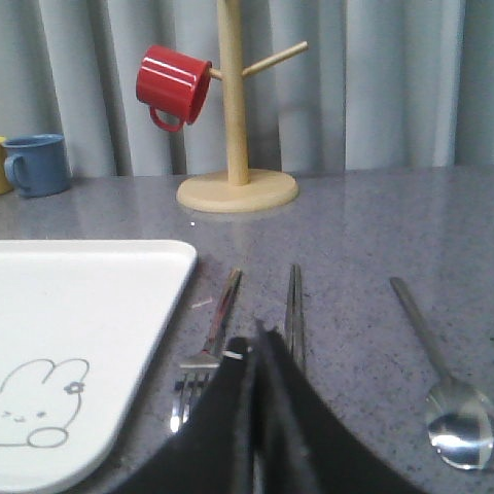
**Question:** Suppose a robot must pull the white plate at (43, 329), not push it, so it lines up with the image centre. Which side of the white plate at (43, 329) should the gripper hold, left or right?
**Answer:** Right.

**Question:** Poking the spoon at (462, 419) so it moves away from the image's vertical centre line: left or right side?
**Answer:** Left.

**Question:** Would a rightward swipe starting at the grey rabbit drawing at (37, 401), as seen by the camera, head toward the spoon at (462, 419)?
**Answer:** Yes.

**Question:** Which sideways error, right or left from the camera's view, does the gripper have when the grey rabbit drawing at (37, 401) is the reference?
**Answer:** Right.

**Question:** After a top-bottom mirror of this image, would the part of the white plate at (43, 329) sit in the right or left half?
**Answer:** Left.

